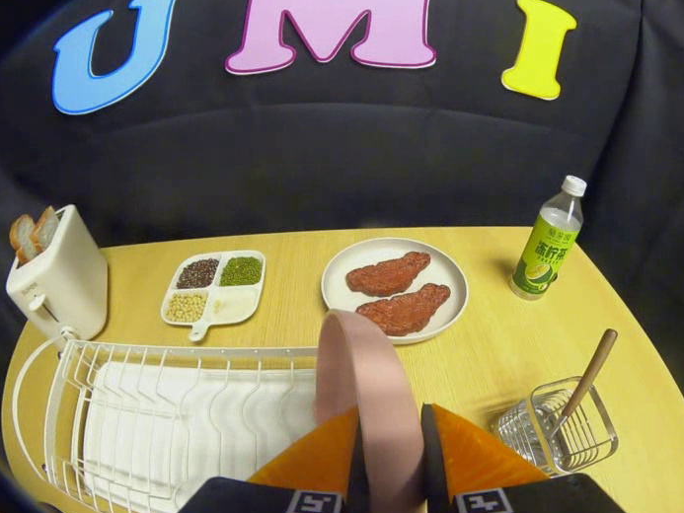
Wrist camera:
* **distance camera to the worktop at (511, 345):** 0.340 m
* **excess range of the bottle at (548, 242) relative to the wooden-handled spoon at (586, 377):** 0.154 m
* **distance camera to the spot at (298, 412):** 0.282 m
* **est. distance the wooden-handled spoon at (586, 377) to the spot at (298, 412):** 0.271 m
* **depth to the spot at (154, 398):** 0.288 m
